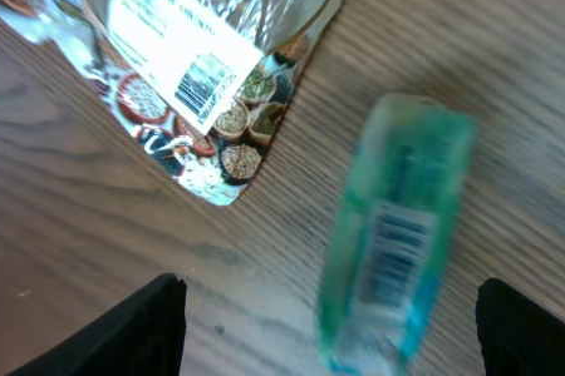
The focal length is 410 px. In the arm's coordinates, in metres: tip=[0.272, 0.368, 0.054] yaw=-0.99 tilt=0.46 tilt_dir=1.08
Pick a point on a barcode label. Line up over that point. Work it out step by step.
Barcode label: at (397, 255)
Where the gripper would land: (353, 277)
Error right in the image ~ 0.012 m
Error up in the image ~ 0.007 m
Image right, in the arm's axes = (cos(yaw), sin(yaw)) = (cos(-0.99), sin(-0.99)) = (0.549, -0.836)
Image up, in the arm's axes = (-sin(yaw), cos(yaw)) = (0.836, 0.549)
Move = error right * image right + error up * image up = 0.012 * (0.549, -0.836) + 0.007 * (0.836, 0.549) = (0.012, -0.006) m
New position = tip + move = (0.272, 0.368) + (0.012, -0.006) = (0.284, 0.362) m
Distance to move = sqrt(0.012**2 + (-0.006)**2) = 0.013 m
Lined up before the move (within 0.02 m)? 0.013 < 0.02, so yes
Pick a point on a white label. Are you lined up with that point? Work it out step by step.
White label: at (178, 44)
Where the gripper would land: (353, 277)
Error right in the image ~ -0.062 m
Error up in the image ~ 0.068 m
Image right, in the arm's axes = (cos(yaw), sin(yaw)) = (cos(-0.99), sin(-0.99)) = (0.549, -0.836)
Image up, in the arm's axes = (-sin(yaw), cos(yaw)) = (0.836, 0.549)
Move = error right * image right + error up * image up = -0.062 * (0.549, -0.836) + 0.068 * (0.836, 0.549) = (0.023, 0.089) m
New position = tip + move = (0.272, 0.368) + (0.023, 0.089) = (0.295, 0.457) m
Distance to move = sqrt(0.023**2 + 0.089**2) = 0.092 m
Lined up (within 0.02 m)? 0.092 >= 0.02, so no
